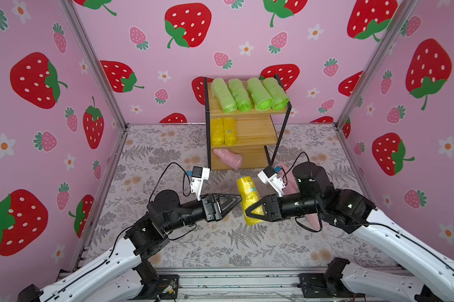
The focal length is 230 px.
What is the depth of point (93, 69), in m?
0.969
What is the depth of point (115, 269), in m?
0.479
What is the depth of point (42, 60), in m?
0.707
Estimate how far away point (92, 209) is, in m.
0.974
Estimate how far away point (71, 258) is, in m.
0.847
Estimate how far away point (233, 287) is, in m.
0.766
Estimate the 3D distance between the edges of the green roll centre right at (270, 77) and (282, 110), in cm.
15.1
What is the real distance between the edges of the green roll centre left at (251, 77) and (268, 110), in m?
0.154
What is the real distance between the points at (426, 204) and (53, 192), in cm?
123.8
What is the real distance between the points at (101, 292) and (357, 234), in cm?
60.6
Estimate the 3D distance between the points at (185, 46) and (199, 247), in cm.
79.8
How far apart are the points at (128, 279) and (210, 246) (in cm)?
31.0
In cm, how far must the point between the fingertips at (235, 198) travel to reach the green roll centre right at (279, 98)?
37.3
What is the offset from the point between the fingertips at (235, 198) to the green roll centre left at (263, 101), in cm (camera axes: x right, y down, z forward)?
10.6, -29.9, 15.0
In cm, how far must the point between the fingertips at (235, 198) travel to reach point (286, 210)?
13.8
